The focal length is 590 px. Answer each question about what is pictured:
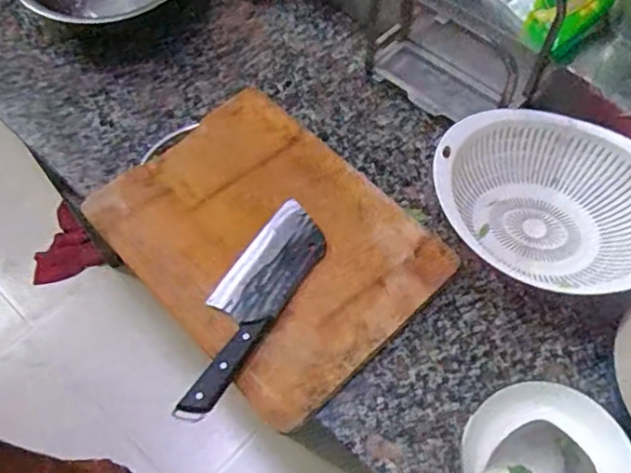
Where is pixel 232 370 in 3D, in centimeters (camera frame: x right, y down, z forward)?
(-9.0, 14.4, 64.1)

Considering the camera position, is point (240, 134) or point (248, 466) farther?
point (248, 466)

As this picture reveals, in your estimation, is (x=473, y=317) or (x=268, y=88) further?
(x=268, y=88)

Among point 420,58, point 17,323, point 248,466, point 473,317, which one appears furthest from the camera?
point 17,323

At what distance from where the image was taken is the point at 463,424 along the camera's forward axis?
0.65 meters

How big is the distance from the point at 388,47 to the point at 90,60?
1.498 feet

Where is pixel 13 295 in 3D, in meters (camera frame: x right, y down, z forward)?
(-0.755, 0.148, 1.484)

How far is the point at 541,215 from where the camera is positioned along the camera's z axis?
0.74m

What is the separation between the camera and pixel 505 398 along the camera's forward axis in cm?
63.2

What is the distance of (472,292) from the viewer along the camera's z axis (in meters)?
0.72

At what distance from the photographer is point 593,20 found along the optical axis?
73.2 centimetres

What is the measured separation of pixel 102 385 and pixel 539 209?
42.79 inches

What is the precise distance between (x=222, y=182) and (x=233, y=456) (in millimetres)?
782

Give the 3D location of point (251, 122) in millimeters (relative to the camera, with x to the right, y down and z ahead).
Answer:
(-88, -157, 819)

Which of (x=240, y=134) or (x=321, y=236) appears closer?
(x=321, y=236)

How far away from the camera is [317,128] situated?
84.4 cm

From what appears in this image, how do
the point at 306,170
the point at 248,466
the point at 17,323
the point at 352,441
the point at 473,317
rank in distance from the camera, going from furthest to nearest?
the point at 17,323
the point at 248,466
the point at 306,170
the point at 473,317
the point at 352,441

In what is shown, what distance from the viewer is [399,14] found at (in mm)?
839

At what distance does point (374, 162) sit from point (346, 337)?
26.1 cm

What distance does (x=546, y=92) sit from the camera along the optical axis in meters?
0.79

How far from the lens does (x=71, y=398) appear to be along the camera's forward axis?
1.38 metres

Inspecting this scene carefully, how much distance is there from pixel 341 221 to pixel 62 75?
487mm

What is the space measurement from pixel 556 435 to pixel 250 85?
60.8 cm
